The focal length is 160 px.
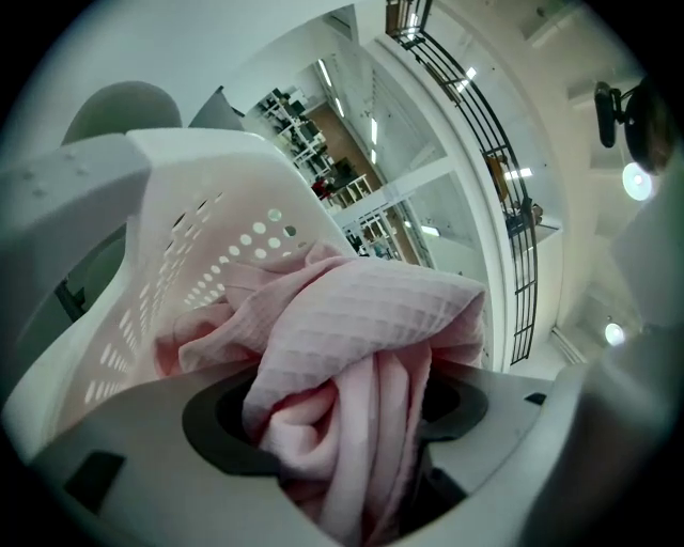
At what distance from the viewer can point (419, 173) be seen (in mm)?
1898

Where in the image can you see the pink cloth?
(353, 407)

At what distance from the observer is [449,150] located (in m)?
1.689

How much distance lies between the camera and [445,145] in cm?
168.0

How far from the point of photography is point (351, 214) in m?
2.247

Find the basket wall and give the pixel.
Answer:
(183, 268)

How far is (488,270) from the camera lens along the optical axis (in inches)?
85.12

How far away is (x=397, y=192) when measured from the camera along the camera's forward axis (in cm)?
204.3

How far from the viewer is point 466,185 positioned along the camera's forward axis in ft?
5.953

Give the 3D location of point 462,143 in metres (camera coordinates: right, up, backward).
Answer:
(1.727, 1.874, -1.578)

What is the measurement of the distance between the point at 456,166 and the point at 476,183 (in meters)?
0.388

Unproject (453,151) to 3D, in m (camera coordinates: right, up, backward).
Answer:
(1.614, 1.777, -1.679)

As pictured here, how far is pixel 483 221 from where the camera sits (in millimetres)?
1934
